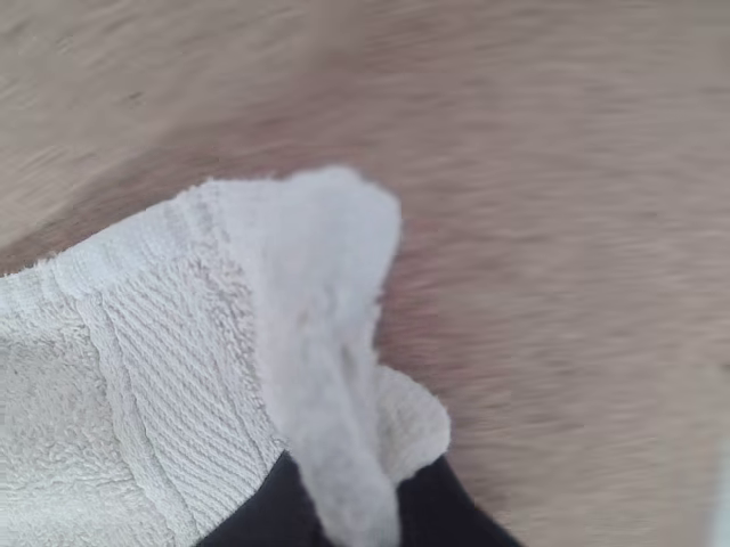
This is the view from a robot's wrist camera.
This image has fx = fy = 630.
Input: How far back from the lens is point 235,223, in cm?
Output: 9 cm from the camera.
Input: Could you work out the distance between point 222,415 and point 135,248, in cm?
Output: 3 cm
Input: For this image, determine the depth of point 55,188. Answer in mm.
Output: It's roughly 102 mm from the lens.
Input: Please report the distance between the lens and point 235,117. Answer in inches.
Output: Roughly 4 in.
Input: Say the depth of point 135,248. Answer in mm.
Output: 90 mm from the camera.
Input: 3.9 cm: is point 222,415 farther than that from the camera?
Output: yes
